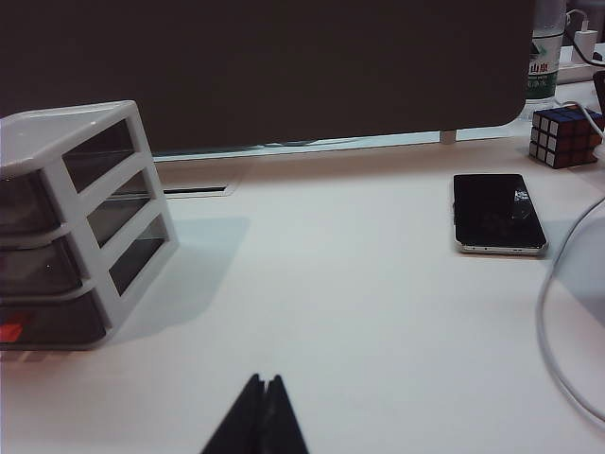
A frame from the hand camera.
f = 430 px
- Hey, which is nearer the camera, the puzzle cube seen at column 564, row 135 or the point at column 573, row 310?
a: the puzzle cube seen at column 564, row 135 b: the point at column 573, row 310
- b
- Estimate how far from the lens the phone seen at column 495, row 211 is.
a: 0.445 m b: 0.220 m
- a
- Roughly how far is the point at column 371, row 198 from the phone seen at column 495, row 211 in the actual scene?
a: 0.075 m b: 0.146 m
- b
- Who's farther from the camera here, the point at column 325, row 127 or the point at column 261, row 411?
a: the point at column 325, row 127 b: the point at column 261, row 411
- a
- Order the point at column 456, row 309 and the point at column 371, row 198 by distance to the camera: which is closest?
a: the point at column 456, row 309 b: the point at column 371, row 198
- a
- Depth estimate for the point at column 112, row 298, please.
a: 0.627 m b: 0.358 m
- b
